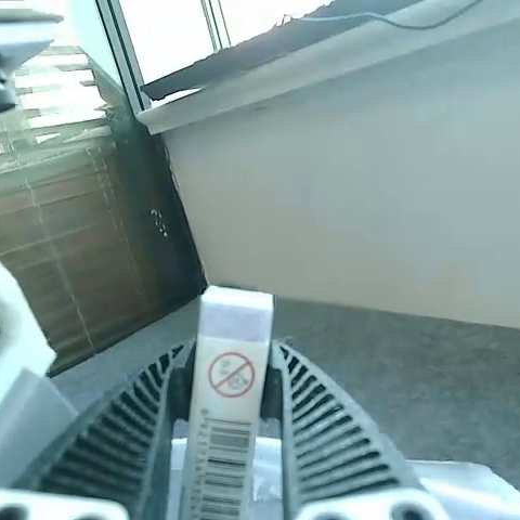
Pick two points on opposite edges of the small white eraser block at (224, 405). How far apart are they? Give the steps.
True span ≈ 1.6 cm
Endpoints: (191, 402), (260, 409)
Span in the image = sqrt((260 - 191)^2 + (409 - 402)^2) = 69 px
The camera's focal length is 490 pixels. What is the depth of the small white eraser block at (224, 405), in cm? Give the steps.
Depth = focal length * true span / span in the image = 490 * 1.6 / 69 = 11.4 cm
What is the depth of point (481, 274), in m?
0.42
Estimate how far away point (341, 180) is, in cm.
48.7
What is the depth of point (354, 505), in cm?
7.2
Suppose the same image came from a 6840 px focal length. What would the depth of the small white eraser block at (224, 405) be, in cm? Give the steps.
Depth = focal length * true span / span in the image = 6840 * 1.6 / 69 = 158.6 cm
